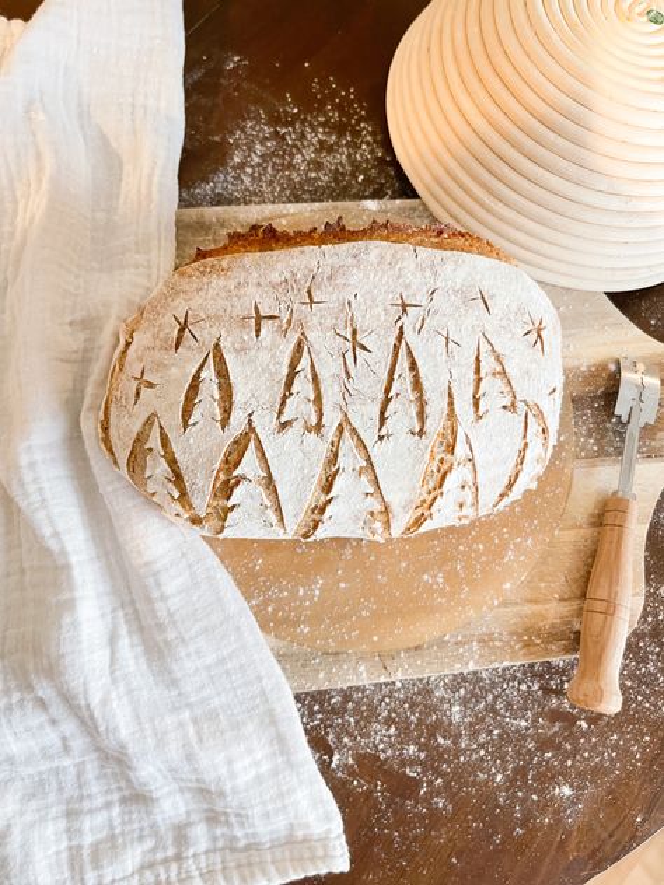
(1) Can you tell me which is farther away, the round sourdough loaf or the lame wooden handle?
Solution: The lame wooden handle.
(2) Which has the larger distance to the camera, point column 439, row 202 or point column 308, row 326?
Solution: Point column 439, row 202.
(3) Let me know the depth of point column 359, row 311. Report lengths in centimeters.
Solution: 57.7 cm.
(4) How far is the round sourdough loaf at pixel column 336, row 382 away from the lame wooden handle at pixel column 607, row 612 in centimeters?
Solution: 21.6 cm.
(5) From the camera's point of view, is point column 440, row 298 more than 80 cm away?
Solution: Nope.
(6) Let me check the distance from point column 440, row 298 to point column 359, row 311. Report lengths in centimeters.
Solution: 4.1 cm.
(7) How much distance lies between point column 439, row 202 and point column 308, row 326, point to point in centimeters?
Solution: 15.2 cm.
